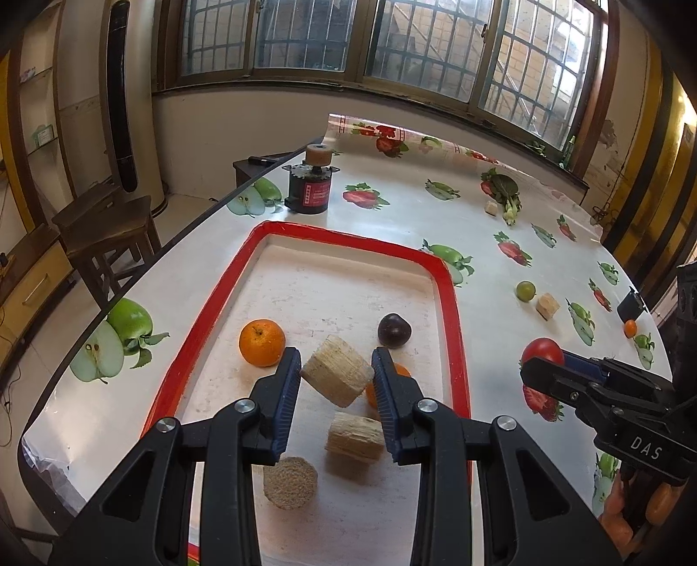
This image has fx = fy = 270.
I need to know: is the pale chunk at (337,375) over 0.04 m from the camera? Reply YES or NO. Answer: YES
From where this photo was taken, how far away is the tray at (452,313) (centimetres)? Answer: 22.7 cm
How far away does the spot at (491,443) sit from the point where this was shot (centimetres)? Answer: 6.1 cm
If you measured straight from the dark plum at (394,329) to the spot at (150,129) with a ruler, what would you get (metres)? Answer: 1.918 m
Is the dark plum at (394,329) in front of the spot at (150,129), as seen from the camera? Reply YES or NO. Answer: YES
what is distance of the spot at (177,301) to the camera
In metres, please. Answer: 0.217 m
